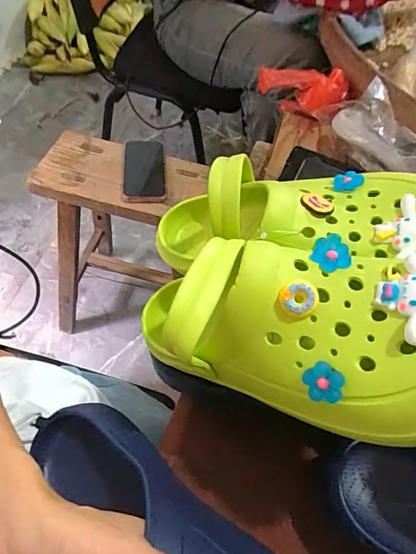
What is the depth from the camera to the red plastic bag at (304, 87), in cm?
67.6
